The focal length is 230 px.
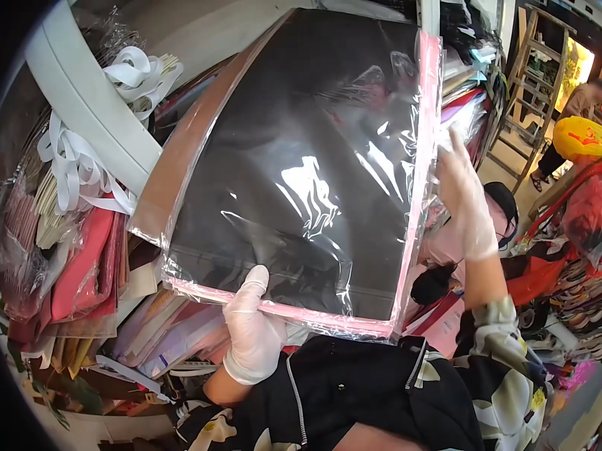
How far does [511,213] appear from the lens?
810 millimetres

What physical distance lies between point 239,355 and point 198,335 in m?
0.368

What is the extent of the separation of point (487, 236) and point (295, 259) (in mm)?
282

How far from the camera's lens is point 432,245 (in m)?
1.038

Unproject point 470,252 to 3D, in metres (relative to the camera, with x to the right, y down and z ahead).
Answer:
(0.262, 0.043, 0.286)

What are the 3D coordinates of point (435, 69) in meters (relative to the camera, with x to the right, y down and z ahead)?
(0.233, -0.289, 0.293)

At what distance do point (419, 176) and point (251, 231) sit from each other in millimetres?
228

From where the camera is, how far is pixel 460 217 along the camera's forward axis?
28.4 centimetres

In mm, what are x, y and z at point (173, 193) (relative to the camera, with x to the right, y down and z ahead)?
(-163, -39, 258)

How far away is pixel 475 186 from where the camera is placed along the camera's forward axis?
24.7cm

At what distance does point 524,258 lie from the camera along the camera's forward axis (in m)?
0.679

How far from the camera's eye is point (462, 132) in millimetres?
608

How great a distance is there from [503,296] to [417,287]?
91.6 centimetres

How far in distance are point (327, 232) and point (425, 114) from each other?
24.1cm

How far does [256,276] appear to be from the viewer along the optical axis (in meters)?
0.233

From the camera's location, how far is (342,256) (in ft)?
0.828

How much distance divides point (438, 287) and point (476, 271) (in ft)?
3.312

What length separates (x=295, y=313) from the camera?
24.4 cm
